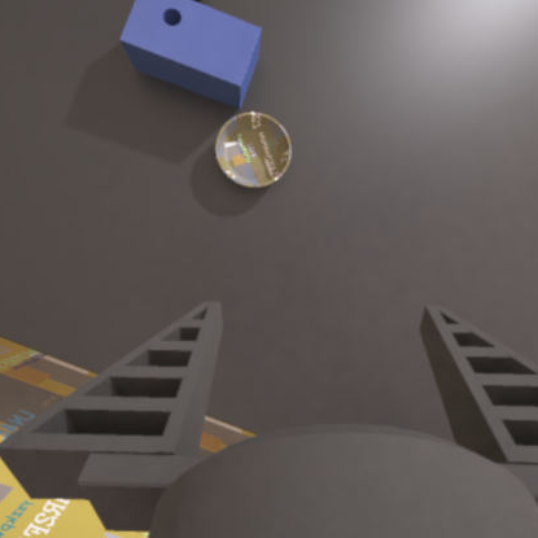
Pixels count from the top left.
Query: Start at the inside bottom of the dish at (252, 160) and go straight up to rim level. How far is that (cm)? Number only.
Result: 2
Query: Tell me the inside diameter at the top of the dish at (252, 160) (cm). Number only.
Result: 7
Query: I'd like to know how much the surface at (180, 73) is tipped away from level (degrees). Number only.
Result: 90
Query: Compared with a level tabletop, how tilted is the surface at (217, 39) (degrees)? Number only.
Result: 0
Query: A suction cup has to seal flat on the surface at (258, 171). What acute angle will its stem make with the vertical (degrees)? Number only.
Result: 2
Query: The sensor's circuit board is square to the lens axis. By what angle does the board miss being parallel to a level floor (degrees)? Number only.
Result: 5
